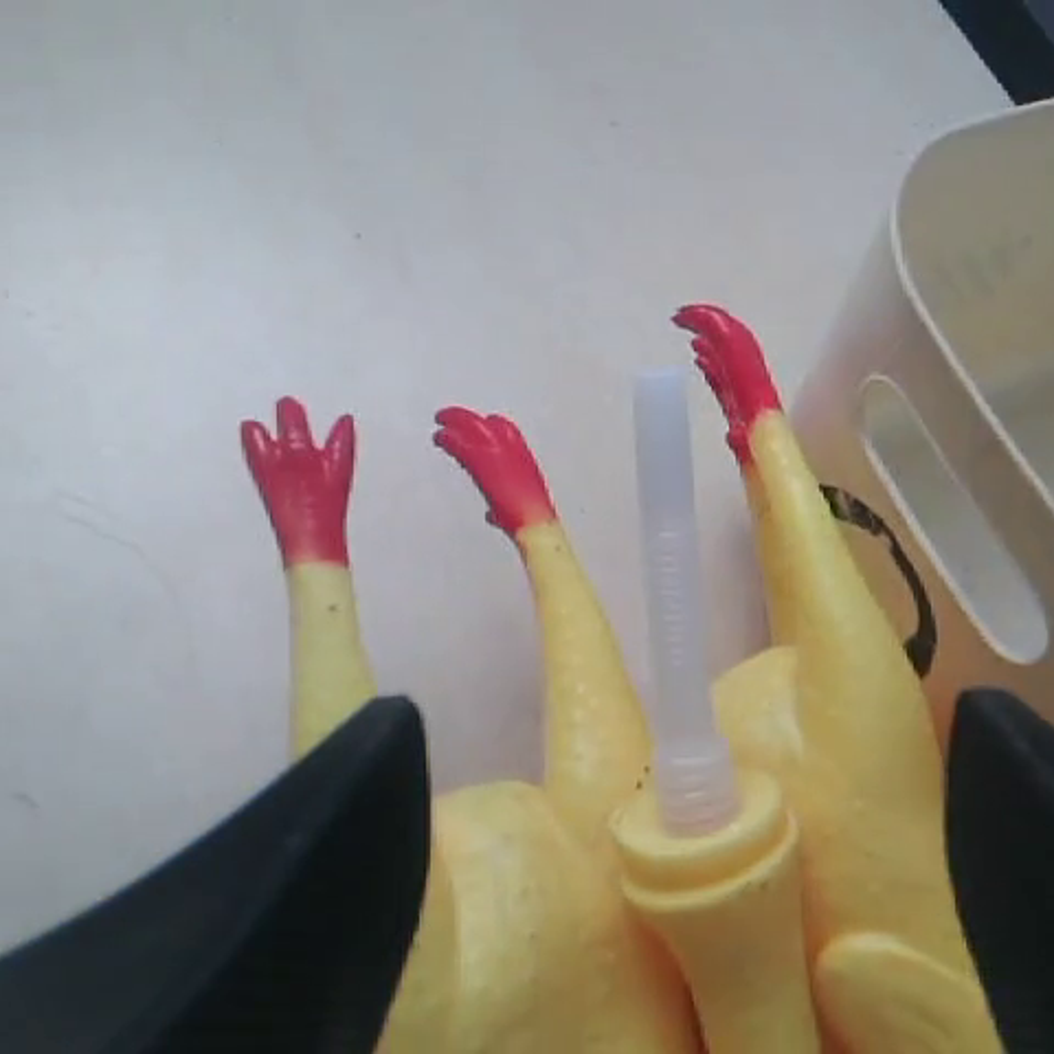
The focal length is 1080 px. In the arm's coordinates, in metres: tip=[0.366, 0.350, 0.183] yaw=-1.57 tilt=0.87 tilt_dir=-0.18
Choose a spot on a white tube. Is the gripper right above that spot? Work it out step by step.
White tube: at (668, 572)
Going straight down, the gripper lands at: (544, 912)
Error right in the picture ≈ 0.016 m
Error up in the picture ≈ 0.063 m
Picture right, in the arm's axes = (cos(yaw), sin(yaw)) = (cos(-1.57), sin(-1.57)) = (0.001, -1.000)
Picture up, in the arm's axes = (-sin(yaw), cos(yaw)) = (1.000, 0.001)
Move = error right · picture right + error up · picture up = 0.016 · (0.001, -1.000) + 0.063 · (1.000, 0.001) = (0.063, -0.016) m
New position = tip + move = (0.366, 0.350) + (0.063, -0.016) = (0.429, 0.334) m
Length of the move = √(0.063² + (-0.016)²) = 0.065 m
Lined up (within 0.02 m)? 0.065 ≥ 0.02, so no
